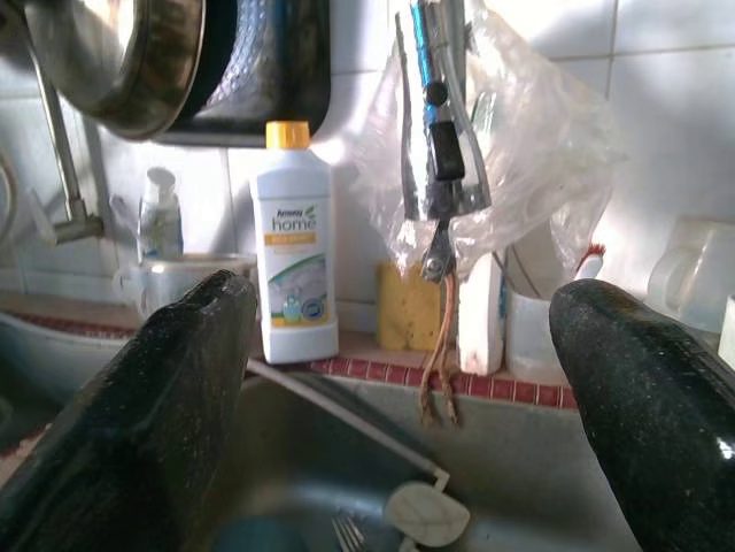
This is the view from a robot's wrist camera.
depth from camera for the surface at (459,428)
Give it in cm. Looks like 43.2 cm.
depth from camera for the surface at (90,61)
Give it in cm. Looks like 45.6 cm.
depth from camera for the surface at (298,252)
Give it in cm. Looks like 43.5 cm.
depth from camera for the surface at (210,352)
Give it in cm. Looks like 7.4 cm.
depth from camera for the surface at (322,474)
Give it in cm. Looks like 47.7 cm.
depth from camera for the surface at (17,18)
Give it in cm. Looks like 56.8 cm.
